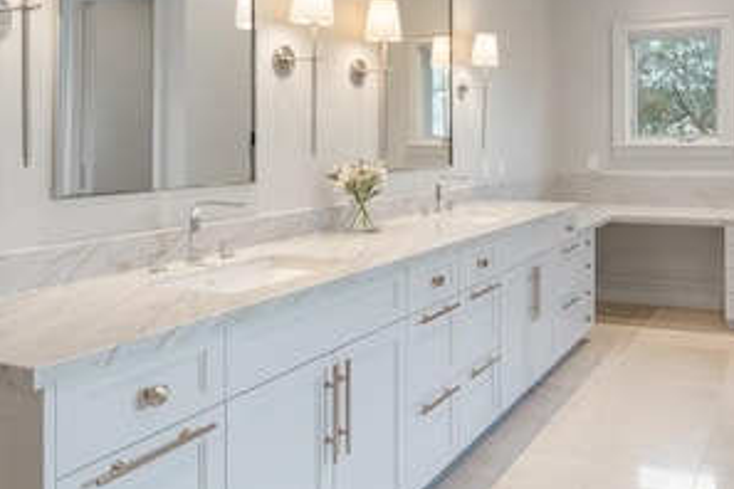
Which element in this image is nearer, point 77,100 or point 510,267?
point 77,100

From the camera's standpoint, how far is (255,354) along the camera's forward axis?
5.96ft

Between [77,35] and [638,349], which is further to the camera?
[638,349]

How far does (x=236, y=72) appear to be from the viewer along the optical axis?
2.55 metres

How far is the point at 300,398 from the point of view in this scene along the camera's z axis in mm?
1968

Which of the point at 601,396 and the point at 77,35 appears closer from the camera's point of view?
the point at 77,35

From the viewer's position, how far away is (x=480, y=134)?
13.8 feet

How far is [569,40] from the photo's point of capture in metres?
5.14

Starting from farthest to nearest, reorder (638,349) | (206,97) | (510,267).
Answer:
(638,349), (510,267), (206,97)

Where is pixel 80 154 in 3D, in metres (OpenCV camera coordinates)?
(-0.73, -0.26, 2.11)

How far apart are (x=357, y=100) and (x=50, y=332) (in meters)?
1.81

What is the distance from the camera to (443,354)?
261 cm

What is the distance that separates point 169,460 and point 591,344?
10.3 ft

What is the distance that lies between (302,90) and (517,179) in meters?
2.23

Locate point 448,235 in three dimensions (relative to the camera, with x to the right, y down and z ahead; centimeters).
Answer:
(32, -3, 276)

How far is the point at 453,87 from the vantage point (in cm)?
389

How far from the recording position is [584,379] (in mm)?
3681

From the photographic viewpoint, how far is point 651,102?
4.99m

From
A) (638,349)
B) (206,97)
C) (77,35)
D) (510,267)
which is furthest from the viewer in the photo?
(638,349)

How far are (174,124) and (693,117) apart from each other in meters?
3.87

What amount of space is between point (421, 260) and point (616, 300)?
3.36 m

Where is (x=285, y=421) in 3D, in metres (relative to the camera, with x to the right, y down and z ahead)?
(-0.18, 0.42, 1.93)

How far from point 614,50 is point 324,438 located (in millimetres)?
3974
